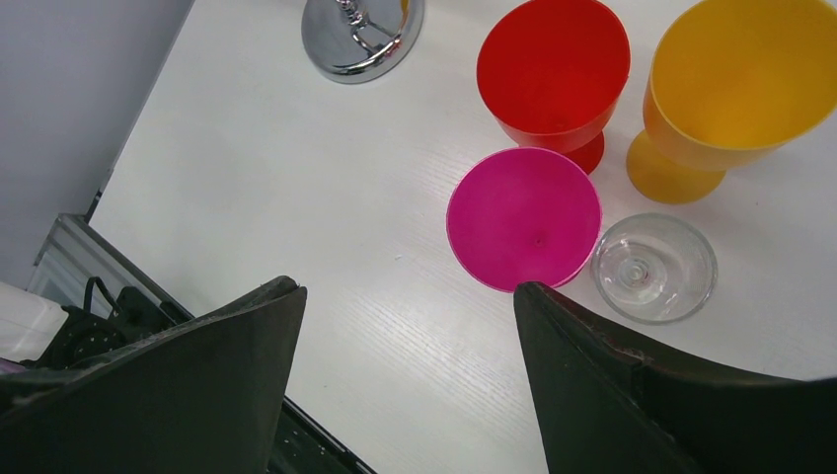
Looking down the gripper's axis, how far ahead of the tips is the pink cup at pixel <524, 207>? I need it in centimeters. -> The pink cup at pixel <524, 207>: 13.1 centimeters.
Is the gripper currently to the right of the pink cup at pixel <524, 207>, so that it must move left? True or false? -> false
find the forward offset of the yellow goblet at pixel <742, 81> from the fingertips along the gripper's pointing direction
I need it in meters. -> Roughly 0.155 meters ahead of the tips.
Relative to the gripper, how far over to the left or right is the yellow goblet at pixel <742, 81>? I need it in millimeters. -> It comes to 201 millimeters to the right.
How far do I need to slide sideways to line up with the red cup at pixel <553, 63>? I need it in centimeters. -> My estimate is 9.4 centimeters to the right.
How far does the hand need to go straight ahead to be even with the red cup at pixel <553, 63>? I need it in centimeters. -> Estimated 18.8 centimeters.
